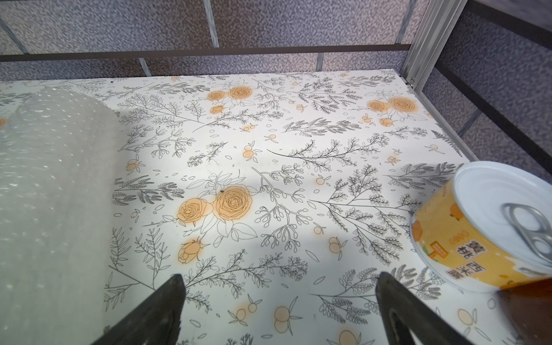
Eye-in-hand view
Question: If I tell the robot to shift its gripper leftward in the camera frame, will that help it reach the whitish bubble wrap roll?
A) yes B) no
Answer: A

Question: If a tag for the gripper must sit beside it facing away from the whitish bubble wrap roll, should it go on the gripper's left or right side?
A) left B) right
Answer: B

